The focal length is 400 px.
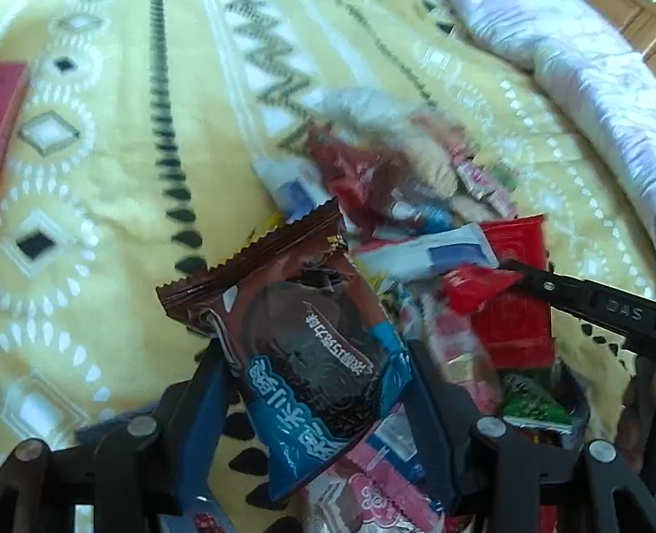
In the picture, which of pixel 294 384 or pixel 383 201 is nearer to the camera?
pixel 294 384

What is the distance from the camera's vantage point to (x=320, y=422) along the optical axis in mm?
95

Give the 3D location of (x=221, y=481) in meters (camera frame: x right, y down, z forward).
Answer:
(-0.045, 0.094, 0.149)

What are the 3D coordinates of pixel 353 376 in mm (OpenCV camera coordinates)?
(7, 28, 99)

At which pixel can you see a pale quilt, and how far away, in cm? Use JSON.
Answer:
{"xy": [522, 8], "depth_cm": 58.8}

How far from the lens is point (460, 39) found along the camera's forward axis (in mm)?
670

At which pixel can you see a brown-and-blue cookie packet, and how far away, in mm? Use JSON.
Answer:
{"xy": [304, 342], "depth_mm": 102}

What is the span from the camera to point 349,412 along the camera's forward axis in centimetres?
9.6

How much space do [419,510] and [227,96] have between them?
34.6 cm

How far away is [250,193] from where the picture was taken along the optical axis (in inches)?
10.68

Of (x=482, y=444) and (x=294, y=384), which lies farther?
(x=294, y=384)

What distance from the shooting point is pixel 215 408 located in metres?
0.091

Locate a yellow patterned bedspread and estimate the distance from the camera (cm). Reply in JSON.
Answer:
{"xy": [163, 118], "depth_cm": 27.9}

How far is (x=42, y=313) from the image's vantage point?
0.159 meters

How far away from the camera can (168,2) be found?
0.398 meters

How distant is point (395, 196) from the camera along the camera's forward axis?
287 millimetres

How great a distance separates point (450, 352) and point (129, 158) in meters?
0.238

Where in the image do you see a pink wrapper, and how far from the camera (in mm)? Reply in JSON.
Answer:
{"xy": [369, 521], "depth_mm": 146}

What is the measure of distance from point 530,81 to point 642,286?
0.404 metres

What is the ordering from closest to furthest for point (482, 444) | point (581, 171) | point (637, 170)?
point (482, 444) → point (637, 170) → point (581, 171)

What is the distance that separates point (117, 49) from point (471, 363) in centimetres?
40.1
